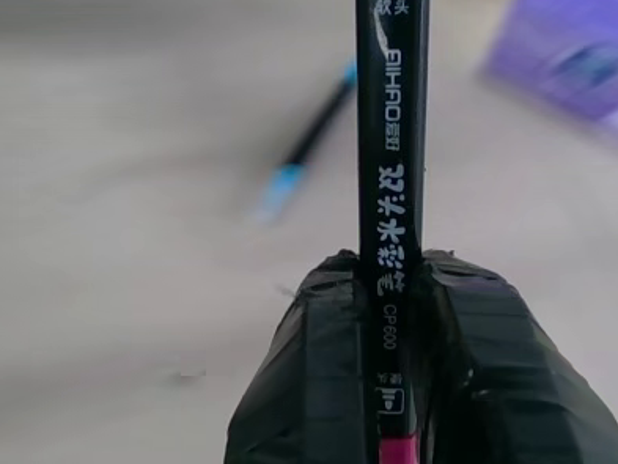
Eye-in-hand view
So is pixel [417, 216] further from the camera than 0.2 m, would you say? No.
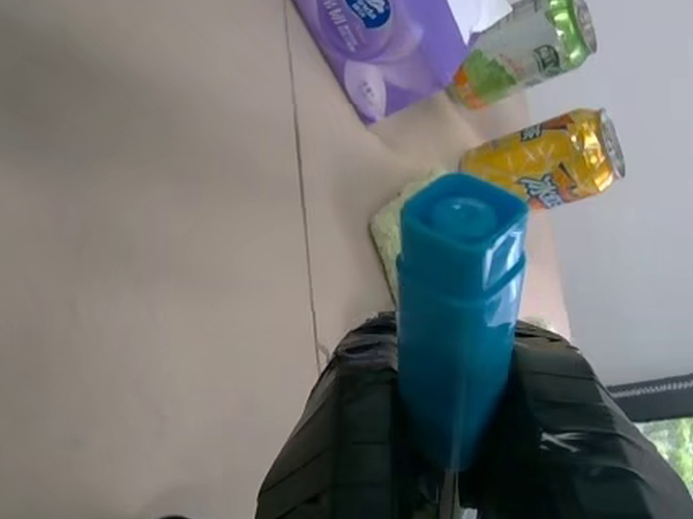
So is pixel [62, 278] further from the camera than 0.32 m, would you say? No.
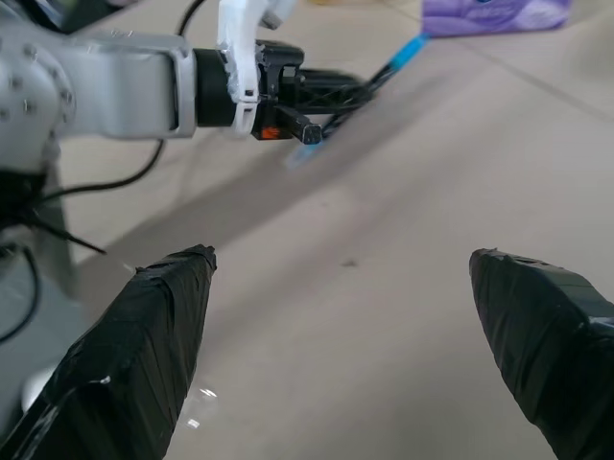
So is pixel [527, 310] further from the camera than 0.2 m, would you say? No.
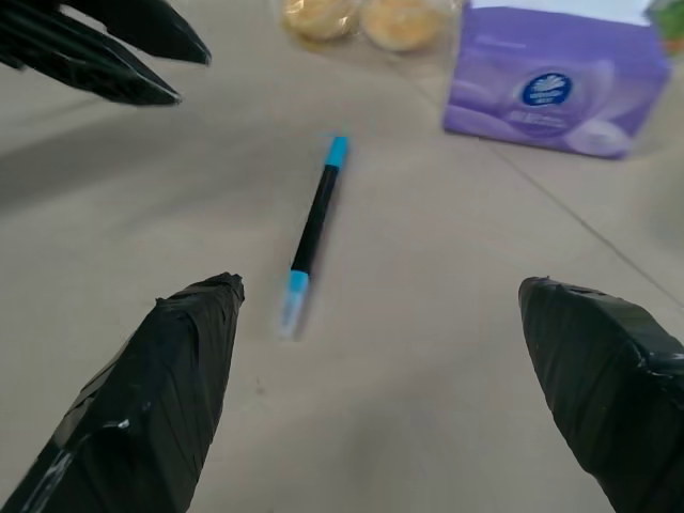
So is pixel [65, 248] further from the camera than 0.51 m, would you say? No.
